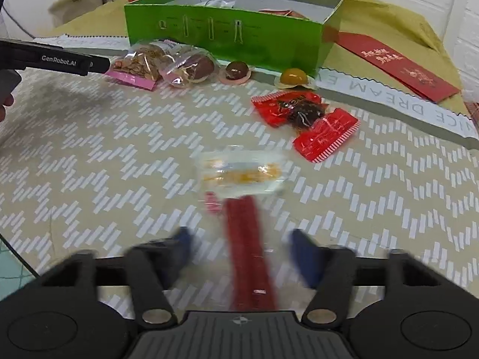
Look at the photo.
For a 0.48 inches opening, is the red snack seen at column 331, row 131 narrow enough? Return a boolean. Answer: False
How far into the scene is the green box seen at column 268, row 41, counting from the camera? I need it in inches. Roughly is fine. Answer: 11 inches
